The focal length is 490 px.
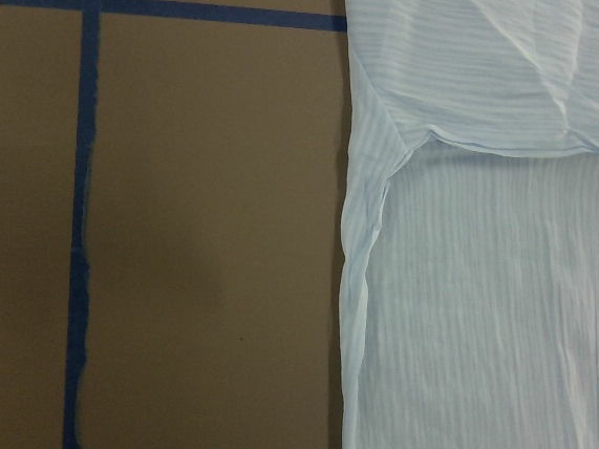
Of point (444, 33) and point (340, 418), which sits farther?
point (444, 33)

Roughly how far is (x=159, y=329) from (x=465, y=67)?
9.16 inches

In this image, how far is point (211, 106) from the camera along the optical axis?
0.887ft

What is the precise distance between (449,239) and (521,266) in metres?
0.049

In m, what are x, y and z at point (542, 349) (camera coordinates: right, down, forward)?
(0.145, 0.075, 0.290)

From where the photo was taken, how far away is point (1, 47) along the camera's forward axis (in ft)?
0.833

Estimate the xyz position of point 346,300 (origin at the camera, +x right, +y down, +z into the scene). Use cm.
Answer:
(2.6, 4.2, 27.0)

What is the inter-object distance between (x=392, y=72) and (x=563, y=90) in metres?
0.111

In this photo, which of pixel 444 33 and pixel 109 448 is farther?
pixel 444 33

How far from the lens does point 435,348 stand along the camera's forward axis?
0.915ft

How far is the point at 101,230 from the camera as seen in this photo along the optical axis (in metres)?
0.255

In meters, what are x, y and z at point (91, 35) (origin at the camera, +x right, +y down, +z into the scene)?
(-0.112, -0.102, 0.263)

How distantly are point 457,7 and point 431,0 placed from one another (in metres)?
0.017

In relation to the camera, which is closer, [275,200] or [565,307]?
[275,200]

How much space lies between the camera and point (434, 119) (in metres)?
0.288

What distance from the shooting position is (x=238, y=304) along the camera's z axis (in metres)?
0.263

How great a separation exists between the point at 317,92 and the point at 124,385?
0.190 meters

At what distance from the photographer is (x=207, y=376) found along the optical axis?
257mm

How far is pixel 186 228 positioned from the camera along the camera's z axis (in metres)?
0.262

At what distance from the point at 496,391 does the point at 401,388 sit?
2.30 inches

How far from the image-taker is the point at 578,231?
303 millimetres
